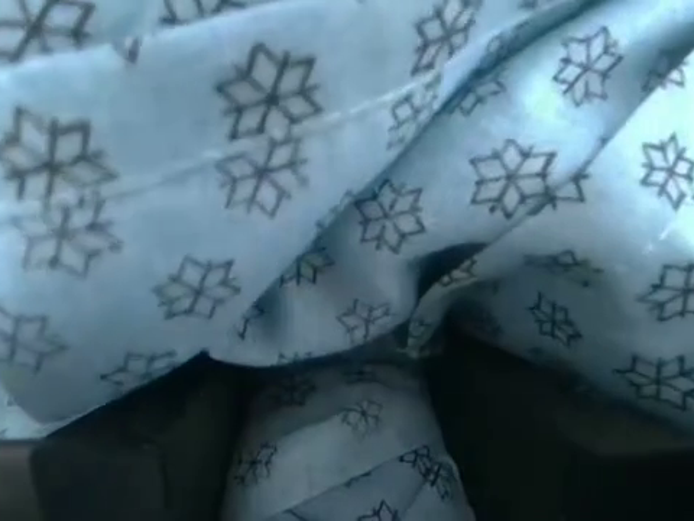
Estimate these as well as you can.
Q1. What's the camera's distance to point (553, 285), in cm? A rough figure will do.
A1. Somewhere near 7 centimeters.

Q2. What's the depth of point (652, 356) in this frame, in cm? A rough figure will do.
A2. Close to 7 centimeters.

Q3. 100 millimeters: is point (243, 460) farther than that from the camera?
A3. No

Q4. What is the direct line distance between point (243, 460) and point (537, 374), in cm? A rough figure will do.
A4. Around 5 centimeters, point to point.

